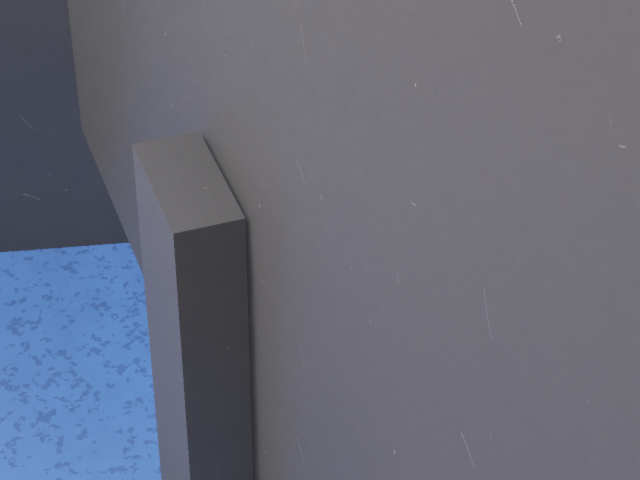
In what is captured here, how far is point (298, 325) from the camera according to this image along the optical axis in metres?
0.458

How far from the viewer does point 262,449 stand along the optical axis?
54.9 centimetres

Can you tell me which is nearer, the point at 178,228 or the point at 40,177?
the point at 178,228

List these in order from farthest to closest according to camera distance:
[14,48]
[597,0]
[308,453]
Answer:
[14,48]
[308,453]
[597,0]

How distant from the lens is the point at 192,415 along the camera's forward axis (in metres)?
0.537

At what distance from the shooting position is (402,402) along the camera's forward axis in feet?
1.224

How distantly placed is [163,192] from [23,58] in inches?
14.36

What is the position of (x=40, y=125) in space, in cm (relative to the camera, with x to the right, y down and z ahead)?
(-16.5, -6.8, 86.4)

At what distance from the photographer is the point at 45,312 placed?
0.874 meters

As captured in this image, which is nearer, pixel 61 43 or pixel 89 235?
pixel 61 43

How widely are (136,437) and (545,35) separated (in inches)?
22.72

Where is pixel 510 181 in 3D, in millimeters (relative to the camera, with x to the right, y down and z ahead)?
(36, -11, 280)

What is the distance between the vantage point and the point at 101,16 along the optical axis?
27.19 inches

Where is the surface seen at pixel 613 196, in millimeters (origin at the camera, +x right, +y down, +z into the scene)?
(49, -7, 241)

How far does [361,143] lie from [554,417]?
0.103m

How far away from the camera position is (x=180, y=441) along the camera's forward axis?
0.560 m

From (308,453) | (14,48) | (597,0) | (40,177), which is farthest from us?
(40,177)

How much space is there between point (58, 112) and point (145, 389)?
17.3 cm

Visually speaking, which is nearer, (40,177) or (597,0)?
(597,0)

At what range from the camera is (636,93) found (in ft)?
0.745

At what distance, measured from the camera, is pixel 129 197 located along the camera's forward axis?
0.724 m

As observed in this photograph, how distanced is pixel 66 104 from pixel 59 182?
0.057 m
